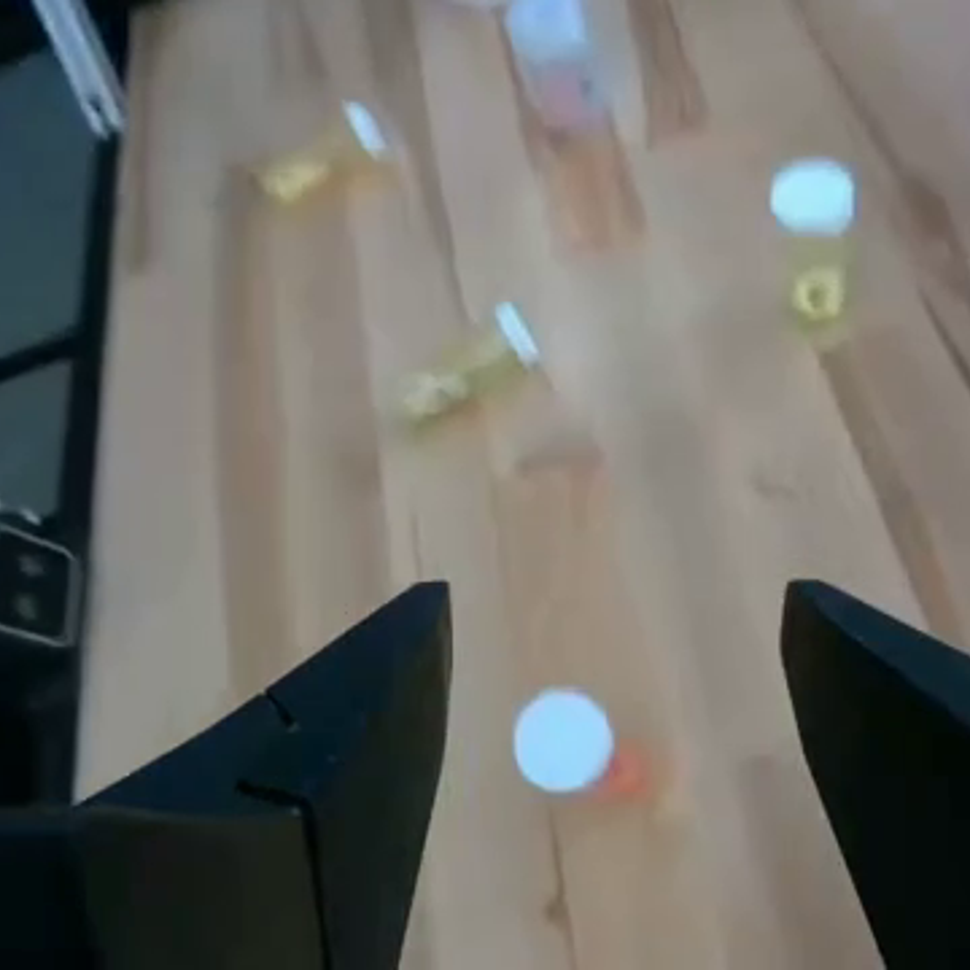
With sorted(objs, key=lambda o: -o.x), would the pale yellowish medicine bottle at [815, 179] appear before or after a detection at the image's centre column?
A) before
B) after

A)

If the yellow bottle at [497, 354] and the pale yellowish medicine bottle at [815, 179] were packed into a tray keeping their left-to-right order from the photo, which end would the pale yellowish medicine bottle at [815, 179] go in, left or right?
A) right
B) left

A)

